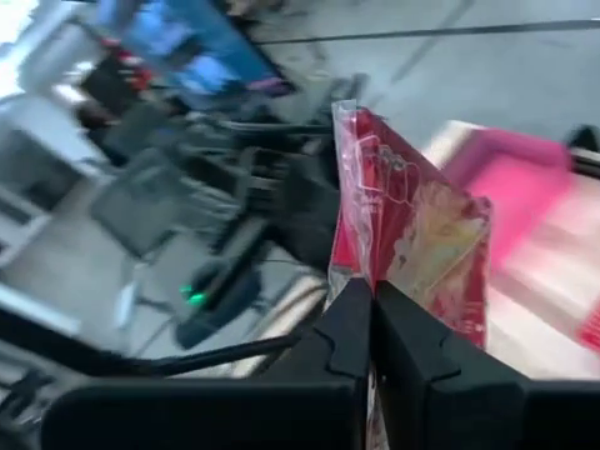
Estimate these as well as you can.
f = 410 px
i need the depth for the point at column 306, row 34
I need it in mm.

Roughly 5967 millimeters.

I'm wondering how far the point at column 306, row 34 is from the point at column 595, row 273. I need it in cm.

Straight line: 617.5 centimeters.

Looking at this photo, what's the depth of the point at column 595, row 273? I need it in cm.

Somewhere near 50.3 centimeters.

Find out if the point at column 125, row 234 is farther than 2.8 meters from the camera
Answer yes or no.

No

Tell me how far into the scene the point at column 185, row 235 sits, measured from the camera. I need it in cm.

The camera is 138.5 centimeters from the point at column 185, row 235.

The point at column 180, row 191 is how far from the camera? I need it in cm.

Around 166.1 centimeters.

